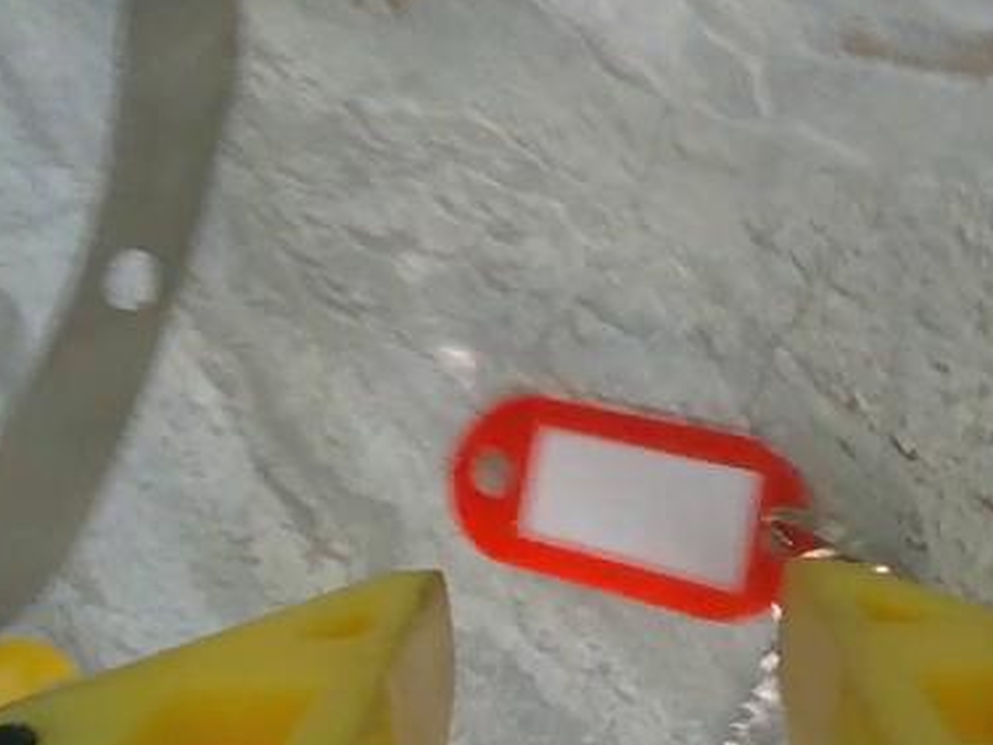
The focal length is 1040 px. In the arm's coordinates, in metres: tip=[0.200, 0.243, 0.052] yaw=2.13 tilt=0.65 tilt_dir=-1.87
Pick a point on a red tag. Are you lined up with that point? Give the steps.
Red tag: pixel (645, 508)
Spot straight below the gripper: (750, 519)
Gap right in the image ≈ -0.014 m
Gap up in the image ≈ 0.000 m
Image right, in the arm's axes = (cos(yaw), sin(yaw)) = (cos(2.13), sin(2.13)) = (-0.531, 0.848)
Image up, in the arm's axes = (-sin(yaw), cos(yaw)) = (-0.848, -0.531)
Move = gap right × image right + gap up × image up = -0.014 × (-0.531, 0.848) + 0.000 × (-0.848, -0.531) = (0.007, -0.012) m
Goal = tip + move = (0.200, 0.243) + (0.007, -0.012) = (0.207, 0.231) m
Length of the move = √(0.007² + (-0.012)²) = 0.014 m
Lined up (within 0.02 m)? 0.014 < 0.02, so yes
